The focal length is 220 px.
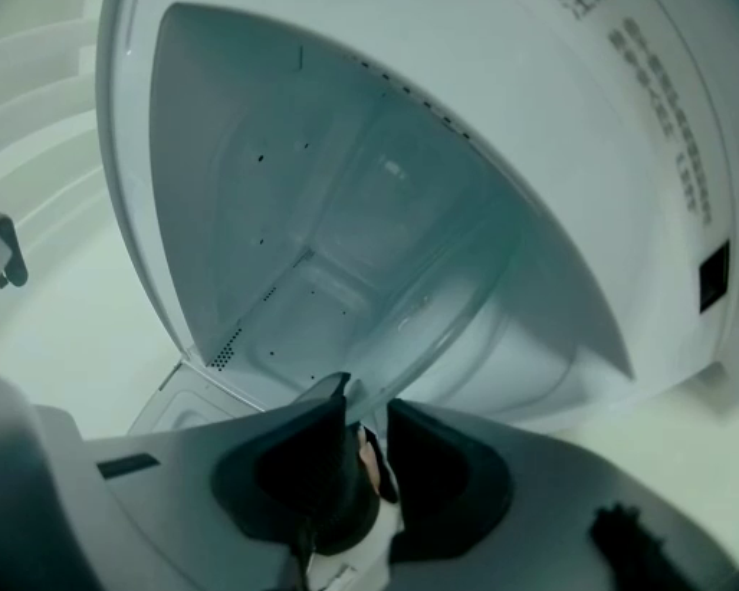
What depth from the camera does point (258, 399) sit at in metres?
0.217

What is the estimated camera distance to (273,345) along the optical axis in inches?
10.40

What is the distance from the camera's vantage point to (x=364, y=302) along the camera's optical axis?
38.9 cm

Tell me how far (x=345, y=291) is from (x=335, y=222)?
0.399 feet

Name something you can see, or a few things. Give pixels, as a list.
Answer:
- plate (465,304)

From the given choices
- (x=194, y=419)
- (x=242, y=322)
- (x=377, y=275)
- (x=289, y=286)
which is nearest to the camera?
(x=194, y=419)

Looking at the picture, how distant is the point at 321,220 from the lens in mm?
326

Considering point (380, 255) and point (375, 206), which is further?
point (380, 255)

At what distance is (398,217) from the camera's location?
299 millimetres

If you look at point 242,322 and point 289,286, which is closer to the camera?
point 242,322

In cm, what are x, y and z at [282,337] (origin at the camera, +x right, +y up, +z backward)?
(-11.8, -5.7, -27.9)

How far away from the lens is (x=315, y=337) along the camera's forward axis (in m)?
0.311

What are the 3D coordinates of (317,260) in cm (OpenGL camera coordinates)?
(-9.2, 6.1, -37.2)

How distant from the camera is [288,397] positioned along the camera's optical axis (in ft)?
0.774

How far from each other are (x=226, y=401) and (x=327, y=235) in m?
0.280

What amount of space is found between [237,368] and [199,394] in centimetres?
5.3

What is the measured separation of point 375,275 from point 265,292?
19.0 cm

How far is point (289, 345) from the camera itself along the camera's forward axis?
27.9cm
